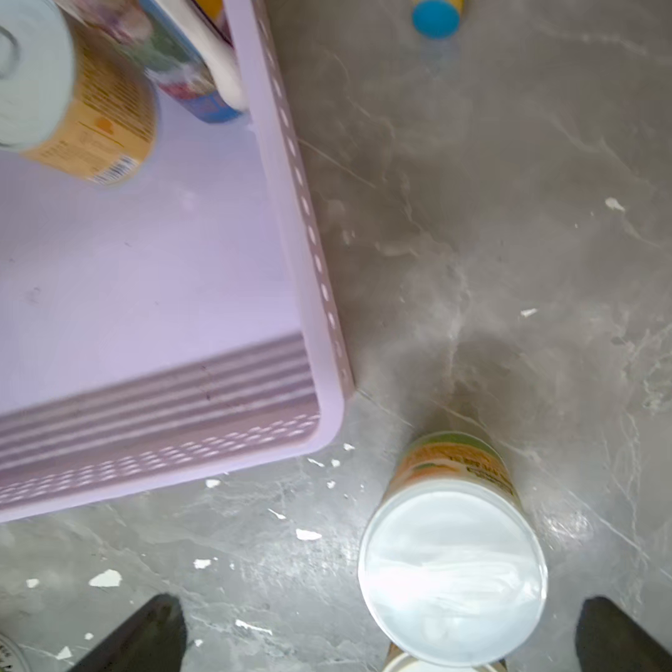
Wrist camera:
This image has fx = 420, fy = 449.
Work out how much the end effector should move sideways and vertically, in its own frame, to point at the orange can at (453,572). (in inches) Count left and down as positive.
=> (-1.3, 2.2)
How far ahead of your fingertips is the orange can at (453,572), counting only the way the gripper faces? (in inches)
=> 2.4
